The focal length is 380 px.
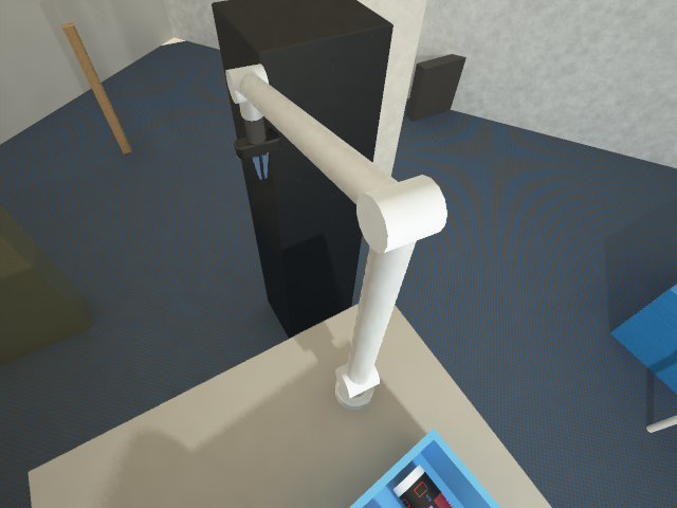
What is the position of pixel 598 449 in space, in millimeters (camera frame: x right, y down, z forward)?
(1127, 847, 1655)

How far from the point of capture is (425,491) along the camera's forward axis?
68.1cm

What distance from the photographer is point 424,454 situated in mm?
764

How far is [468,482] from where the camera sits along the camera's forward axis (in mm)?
656

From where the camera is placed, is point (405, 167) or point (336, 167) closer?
point (336, 167)

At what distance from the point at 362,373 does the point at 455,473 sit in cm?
24.2

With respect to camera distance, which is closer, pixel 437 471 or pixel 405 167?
pixel 437 471

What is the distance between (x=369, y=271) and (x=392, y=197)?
122 millimetres

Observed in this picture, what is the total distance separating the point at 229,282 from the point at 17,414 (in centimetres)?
104.3

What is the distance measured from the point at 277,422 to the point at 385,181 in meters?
0.619

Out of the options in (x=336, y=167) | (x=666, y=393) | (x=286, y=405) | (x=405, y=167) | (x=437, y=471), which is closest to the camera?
(x=336, y=167)

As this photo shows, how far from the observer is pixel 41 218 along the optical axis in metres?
2.298

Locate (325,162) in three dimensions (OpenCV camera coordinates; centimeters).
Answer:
(-1.6, -11.4, 47.3)

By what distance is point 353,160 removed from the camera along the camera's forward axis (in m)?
0.440

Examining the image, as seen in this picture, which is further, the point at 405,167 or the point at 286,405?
the point at 405,167

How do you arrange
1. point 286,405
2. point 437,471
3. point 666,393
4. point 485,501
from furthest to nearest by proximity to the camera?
1. point 666,393
2. point 286,405
3. point 437,471
4. point 485,501

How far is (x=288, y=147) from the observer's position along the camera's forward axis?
0.989m

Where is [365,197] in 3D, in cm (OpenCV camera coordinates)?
(2.7, -5.6, 37.6)

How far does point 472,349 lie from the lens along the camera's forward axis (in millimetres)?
1911

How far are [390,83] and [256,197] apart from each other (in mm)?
967

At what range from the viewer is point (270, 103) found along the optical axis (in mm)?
622

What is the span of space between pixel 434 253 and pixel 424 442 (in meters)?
1.683

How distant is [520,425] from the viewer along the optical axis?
1699 mm
